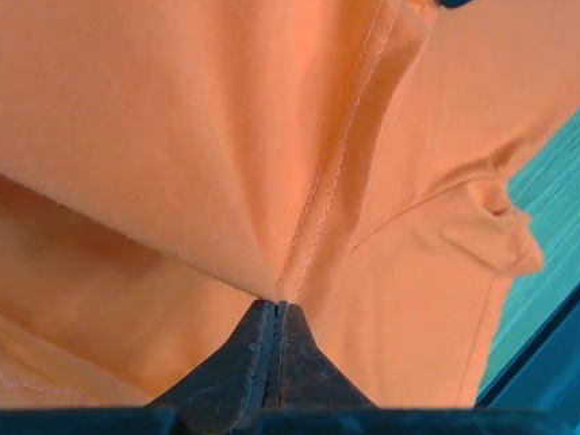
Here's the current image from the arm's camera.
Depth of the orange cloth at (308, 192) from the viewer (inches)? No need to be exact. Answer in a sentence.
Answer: The orange cloth at (308, 192) lies at roughly 9 in from the camera.
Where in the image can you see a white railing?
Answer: I don't see any white railing in this image.
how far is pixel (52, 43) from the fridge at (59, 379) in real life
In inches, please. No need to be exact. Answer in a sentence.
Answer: The camera can't see the fridge from here.
